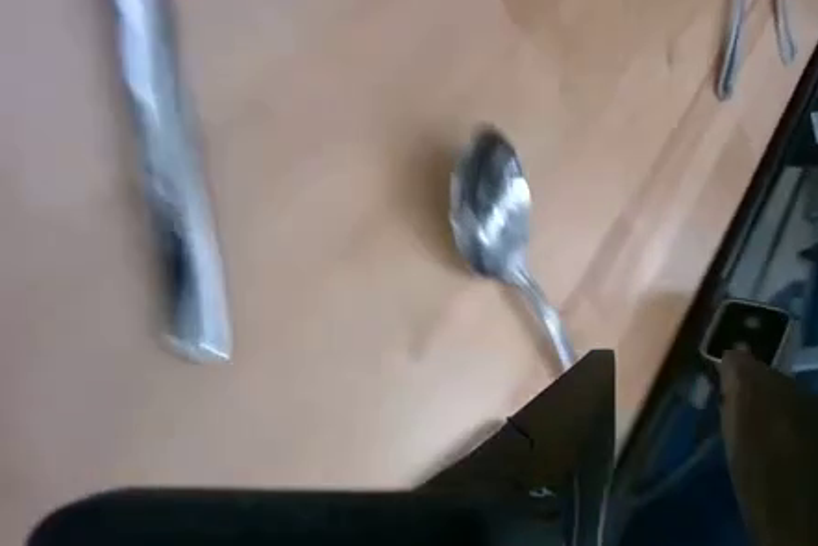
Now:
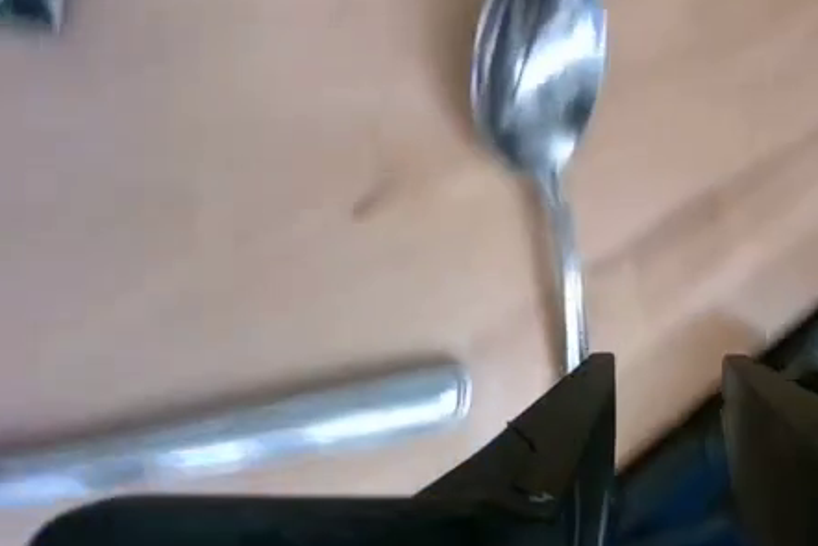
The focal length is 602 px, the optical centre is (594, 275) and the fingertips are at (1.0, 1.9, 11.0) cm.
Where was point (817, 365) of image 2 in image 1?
[730, 293]
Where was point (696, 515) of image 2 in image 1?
[683, 453]
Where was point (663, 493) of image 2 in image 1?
[654, 449]
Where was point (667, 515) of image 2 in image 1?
[658, 467]
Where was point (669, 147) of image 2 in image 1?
[581, 206]
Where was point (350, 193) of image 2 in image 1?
[401, 346]
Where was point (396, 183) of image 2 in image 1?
[430, 325]
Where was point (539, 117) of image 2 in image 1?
[503, 245]
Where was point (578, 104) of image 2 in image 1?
[522, 227]
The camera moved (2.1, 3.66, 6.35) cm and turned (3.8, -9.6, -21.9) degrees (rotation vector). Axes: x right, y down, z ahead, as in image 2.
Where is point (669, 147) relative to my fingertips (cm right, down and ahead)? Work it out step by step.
Match in image 1: (581, 206)
Lens distortion: small
Without the rotation = (581, 206) rotated by (-3.8, 9.6, 21.9) degrees = (699, 264)
Disparity in y = 264 - 147 = 117 px
Pixels from centre = 264 - 275 = -11 px
Depth = (focal length · move down - pixels from centre · move ahead) / disparity = (602 · 3.66 - (-11) · 6.35) / 117 = (2203.32 - (-69.85)) / 117 = 2273.17 / 117 = 19.4 cm
Right of the camera = (x - centre x) · depth / focal length = (669 - 594) · 19.4 / 602 = 2.4 cm
Down from the camera = (y - centre y) · depth / focal length = (147 - 275) · 19.4 / 602 = -4.1 cm
From the fingertips = (right, down, depth) - fingertips = (2.4, -4.1, 19.4) - (1.0, 1.9, 11.0) = (1.4, -6.0, 8.4) cm
Would the fingertips close on that exact spot? no
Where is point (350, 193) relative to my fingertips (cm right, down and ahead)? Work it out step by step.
Match in image 1: (401, 346)
Lens distortion: small
Without the rotation = (401, 346) rotated by (-3.8, 9.6, 21.9) degrees = (485, 326)
Disparity in x = 485 - 350 = 135 px
Pixels from centre = 485 - 594 = -109 px
Depth = (focal length · move right - pixels from centre · move ahead) / disparity = (602 · 2.1 - (-109) · 6.35) / 135 = (1264.2 - (-692.15)) / 135 = 1956.35 / 135 = 14.5 cm
Right of the camera = (x - centre x) · depth / focal length = (350 - 594) · 14.5 / 602 = -5.9 cm
Down from the camera = (y - centre y) · depth / focal length = (193 - 275) · 14.5 / 602 = -2.0 cm
From the fingertips = (right, down, depth) - fingertips = (-5.9, -2.0, 14.5) - (1.0, 1.9, 11.0) = (-6.9, -3.9, 3.5) cm
Would the fingertips close on that exact spot? no
